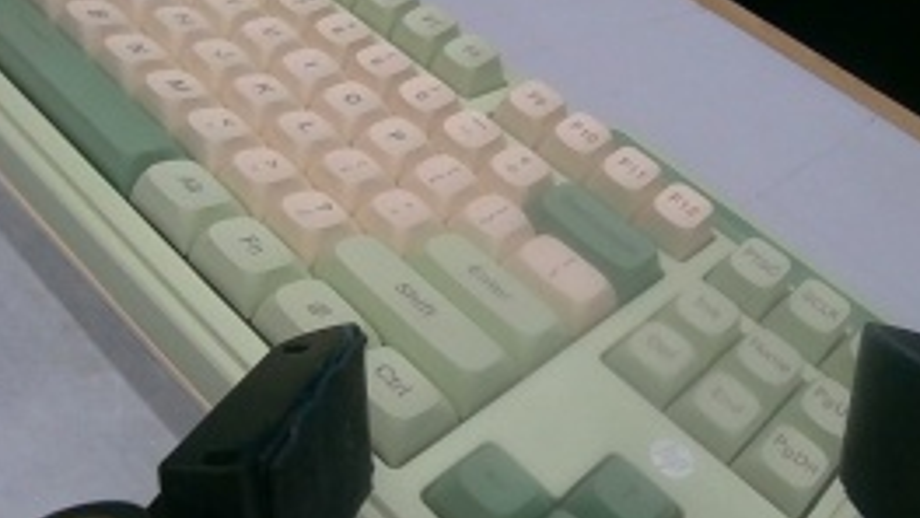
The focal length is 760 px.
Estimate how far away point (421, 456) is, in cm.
15.0
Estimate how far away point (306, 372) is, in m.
0.084
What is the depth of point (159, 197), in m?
0.170
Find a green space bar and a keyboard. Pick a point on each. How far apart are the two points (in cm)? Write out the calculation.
Green space bar: pixel (40, 61), depth ≈ 18.7 cm
Keyboard: pixel (285, 152), depth ≈ 19.5 cm
Gap in the image plane ≈ 6.2 cm
Depth gap = 19.5 − 18.7 = 0.8 cm
Total distance = √(gap in the image plane² + depth gap²) = √(6.2² + 0.8²) = 6.3 cm
